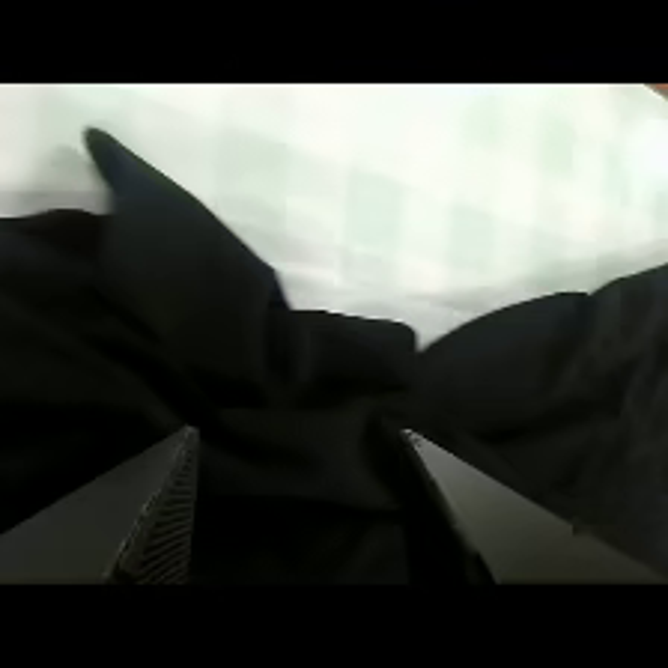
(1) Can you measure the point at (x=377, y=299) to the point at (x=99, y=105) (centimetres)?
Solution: 15.8 centimetres.
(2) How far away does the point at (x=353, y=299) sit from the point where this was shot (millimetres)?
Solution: 352 millimetres.
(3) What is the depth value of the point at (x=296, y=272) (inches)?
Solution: 13.1 inches.
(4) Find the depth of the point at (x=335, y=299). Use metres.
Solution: 0.345 metres.
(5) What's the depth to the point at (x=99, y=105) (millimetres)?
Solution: 277 millimetres.
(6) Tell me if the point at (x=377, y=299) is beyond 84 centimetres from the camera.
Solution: No.
